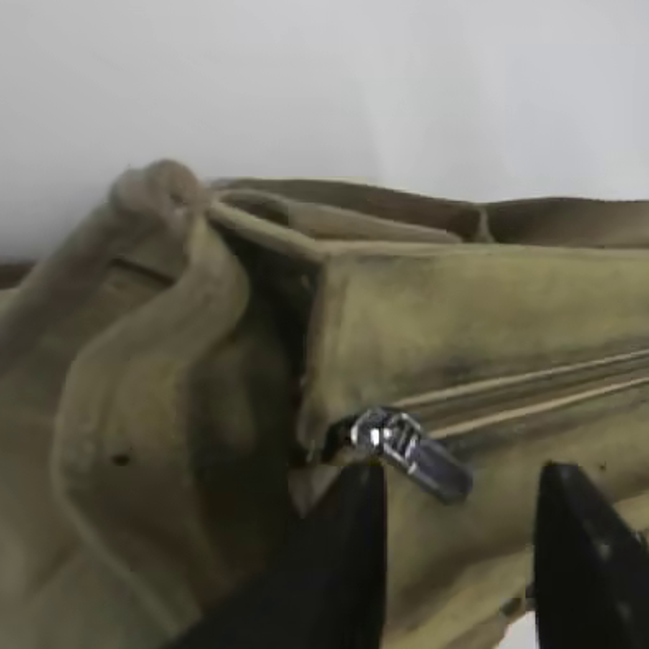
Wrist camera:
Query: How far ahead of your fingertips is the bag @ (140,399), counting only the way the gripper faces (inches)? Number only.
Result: 1.3
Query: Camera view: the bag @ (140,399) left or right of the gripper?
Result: left
